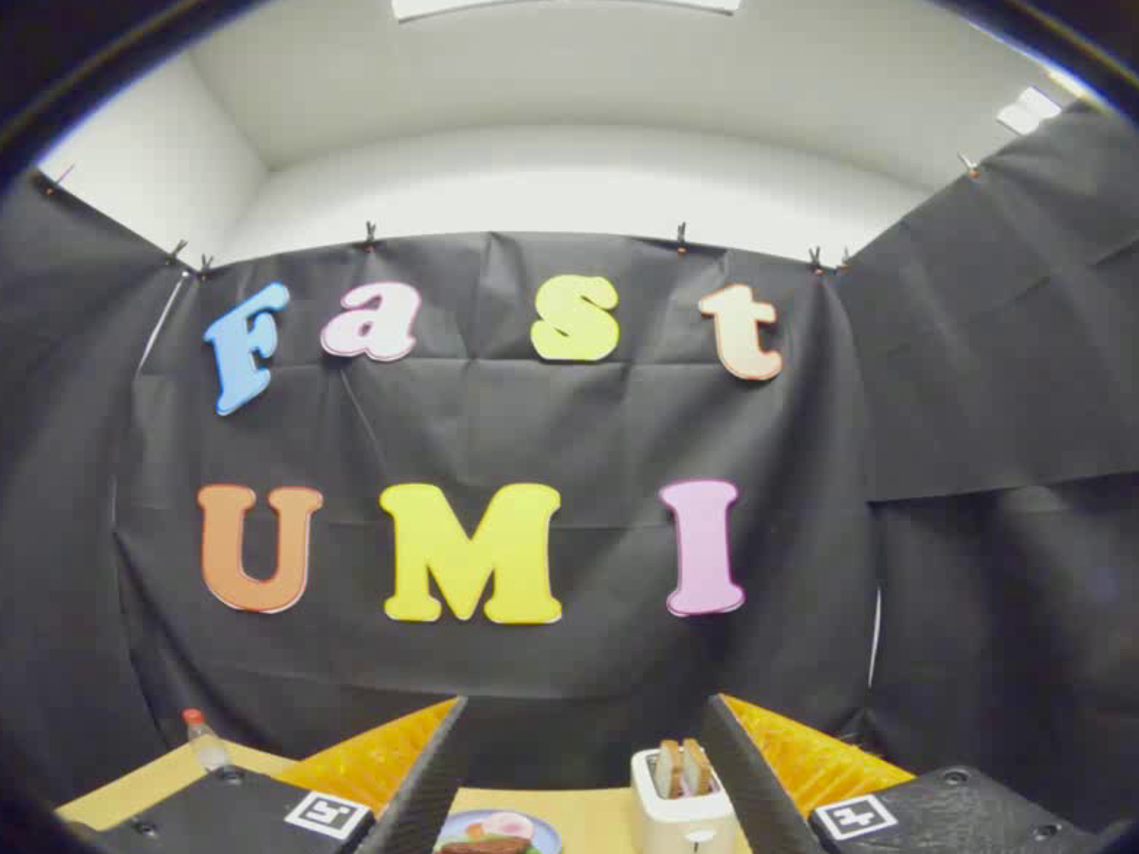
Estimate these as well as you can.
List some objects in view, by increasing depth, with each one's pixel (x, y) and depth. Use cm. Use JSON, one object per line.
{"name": "bread slice", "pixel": [668, 763], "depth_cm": 51.3}
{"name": "yellow letter", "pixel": [224, 508], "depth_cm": 77.2}
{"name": "blue letter", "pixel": [248, 330], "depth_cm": 83.3}
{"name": "yellow letter", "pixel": [508, 544], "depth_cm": 87.1}
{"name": "pink letter", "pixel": [377, 320], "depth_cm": 88.1}
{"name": "black curtain", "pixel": [402, 360], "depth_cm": 88.3}
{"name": "pink letter", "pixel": [706, 585], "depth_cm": 89.6}
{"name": "yellow letter", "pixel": [576, 323], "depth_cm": 94.9}
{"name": "orange letter", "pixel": [733, 309], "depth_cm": 99.0}

